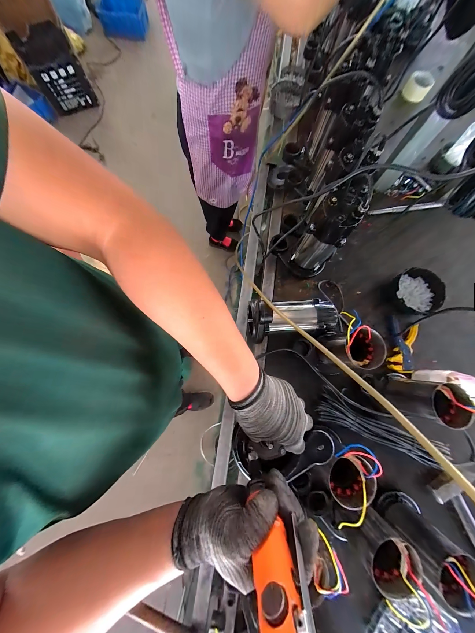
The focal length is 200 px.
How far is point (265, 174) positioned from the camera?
2.525 feet

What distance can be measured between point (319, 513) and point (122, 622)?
53.95 inches

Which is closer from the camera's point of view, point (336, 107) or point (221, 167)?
point (336, 107)

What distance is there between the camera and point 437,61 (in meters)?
0.883

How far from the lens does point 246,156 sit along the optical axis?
803mm

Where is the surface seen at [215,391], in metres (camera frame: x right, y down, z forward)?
(-0.144, 0.485, 1.326)

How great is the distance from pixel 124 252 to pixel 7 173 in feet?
0.273

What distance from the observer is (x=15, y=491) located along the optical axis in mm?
174

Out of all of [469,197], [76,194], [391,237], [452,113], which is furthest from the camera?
[391,237]

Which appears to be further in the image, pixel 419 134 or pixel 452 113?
pixel 419 134

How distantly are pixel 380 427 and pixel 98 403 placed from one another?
63.8cm

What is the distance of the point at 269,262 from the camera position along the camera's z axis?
0.667 meters

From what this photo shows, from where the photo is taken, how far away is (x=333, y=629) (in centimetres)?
49.6

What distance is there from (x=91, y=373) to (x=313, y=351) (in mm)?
516

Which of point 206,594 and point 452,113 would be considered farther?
point 206,594

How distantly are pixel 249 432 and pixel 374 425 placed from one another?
1.442 ft

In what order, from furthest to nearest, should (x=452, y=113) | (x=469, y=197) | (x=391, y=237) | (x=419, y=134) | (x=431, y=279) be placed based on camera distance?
(x=391, y=237)
(x=431, y=279)
(x=419, y=134)
(x=452, y=113)
(x=469, y=197)

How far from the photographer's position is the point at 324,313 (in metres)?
0.557

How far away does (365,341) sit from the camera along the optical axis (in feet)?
1.584

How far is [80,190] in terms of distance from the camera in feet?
0.555

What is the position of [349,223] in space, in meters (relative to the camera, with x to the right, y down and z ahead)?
(0.223, -0.185, 0.406)

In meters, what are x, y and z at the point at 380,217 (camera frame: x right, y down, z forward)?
(0.492, -0.343, 0.702)

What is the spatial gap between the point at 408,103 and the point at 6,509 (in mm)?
1500
